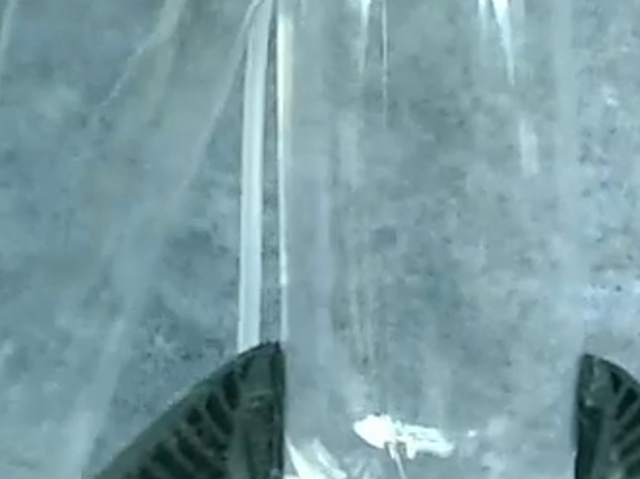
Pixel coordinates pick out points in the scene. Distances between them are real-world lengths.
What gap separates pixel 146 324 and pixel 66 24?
52mm

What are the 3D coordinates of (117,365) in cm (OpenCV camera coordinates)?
(-3.3, 2.1, 15.0)

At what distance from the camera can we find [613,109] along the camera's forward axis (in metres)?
0.15

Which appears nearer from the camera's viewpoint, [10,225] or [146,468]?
[146,468]

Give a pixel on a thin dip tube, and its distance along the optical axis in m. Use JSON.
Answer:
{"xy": [256, 200], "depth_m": 0.154}

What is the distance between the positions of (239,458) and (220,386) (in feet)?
0.04

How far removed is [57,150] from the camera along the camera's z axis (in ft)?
0.49

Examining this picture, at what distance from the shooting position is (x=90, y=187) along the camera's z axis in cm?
15.0

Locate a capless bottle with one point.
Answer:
(429, 200)

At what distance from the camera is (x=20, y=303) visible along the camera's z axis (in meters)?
0.15

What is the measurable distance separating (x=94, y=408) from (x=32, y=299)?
0.067 ft

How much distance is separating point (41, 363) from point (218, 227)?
0.04 m

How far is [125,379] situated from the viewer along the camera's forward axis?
15.0 centimetres

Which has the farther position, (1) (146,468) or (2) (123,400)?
(2) (123,400)

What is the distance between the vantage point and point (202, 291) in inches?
5.94

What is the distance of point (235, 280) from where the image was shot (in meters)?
0.15

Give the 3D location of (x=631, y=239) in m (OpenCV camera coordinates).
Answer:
(0.054, 0.000, 0.148)

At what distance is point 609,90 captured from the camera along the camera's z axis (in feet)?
0.49
